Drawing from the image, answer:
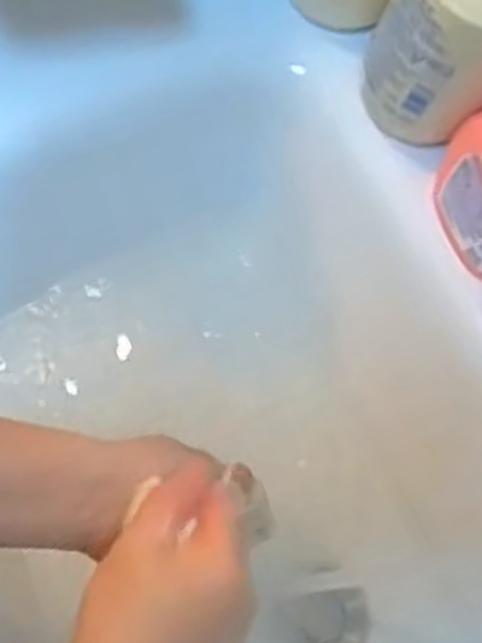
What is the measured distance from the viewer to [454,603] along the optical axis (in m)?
0.60

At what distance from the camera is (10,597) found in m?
0.49

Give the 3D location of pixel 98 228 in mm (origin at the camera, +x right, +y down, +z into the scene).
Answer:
(-97, -63, 602)

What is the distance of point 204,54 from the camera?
563 millimetres

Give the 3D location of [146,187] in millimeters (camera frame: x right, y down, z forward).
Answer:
(-63, -89, 597)

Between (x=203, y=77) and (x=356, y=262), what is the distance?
155mm

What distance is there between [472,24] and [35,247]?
1.005 ft

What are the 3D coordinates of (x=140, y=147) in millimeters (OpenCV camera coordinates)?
(-66, -114, 586)

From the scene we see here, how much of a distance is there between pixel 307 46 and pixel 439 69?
12.3cm

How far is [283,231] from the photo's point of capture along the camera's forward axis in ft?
2.00

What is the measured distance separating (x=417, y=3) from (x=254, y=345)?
0.849ft

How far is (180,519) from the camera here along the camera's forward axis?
1.372 ft

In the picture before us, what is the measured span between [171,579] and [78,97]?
1.026 ft

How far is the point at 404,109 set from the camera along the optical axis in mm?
504

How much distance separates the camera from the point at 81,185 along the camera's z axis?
0.59 meters

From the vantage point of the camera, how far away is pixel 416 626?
1.993ft

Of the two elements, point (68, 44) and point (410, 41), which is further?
point (68, 44)

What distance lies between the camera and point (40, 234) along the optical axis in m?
0.59

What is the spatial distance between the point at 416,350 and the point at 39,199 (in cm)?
26.2

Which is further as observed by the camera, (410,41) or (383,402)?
(383,402)
